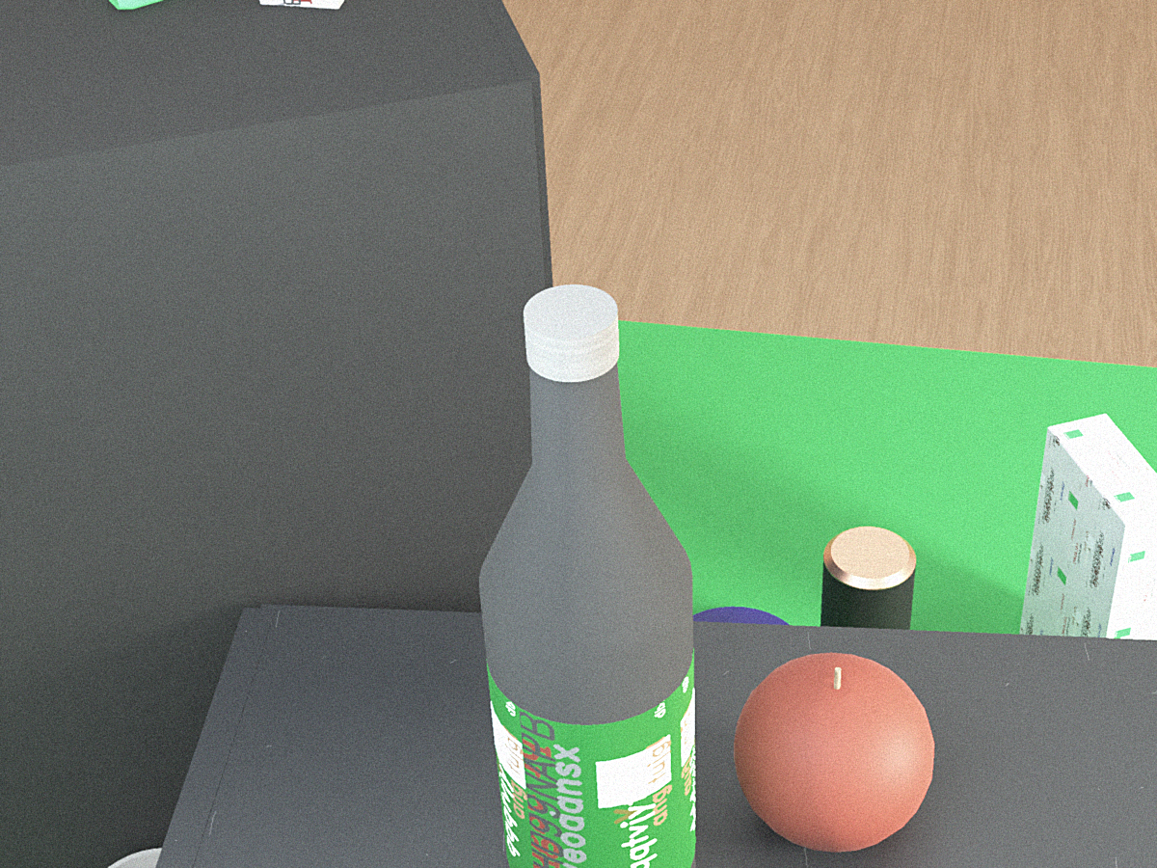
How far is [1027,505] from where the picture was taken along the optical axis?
1343 millimetres

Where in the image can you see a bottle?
[588, 622]

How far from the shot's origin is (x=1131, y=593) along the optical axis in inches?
43.48

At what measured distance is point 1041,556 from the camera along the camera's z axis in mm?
1186

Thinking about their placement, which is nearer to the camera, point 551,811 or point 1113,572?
point 551,811

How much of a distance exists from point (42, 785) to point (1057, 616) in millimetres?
604

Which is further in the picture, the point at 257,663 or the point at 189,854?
the point at 257,663

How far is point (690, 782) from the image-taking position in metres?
0.737

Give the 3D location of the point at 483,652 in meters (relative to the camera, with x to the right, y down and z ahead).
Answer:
(-0.045, 0.104, 0.921)

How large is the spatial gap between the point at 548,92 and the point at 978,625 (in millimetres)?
2686

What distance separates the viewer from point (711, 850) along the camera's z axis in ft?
2.697

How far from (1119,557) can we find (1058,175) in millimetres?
2513

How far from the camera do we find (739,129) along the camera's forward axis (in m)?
3.651

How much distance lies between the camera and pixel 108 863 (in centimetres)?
104.8

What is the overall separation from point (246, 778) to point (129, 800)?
0.610 feet

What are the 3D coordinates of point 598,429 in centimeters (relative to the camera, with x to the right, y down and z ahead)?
(0.6, -0.1, 62.8)

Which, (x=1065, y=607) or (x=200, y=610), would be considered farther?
(x=1065, y=607)

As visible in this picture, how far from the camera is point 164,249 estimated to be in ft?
2.720
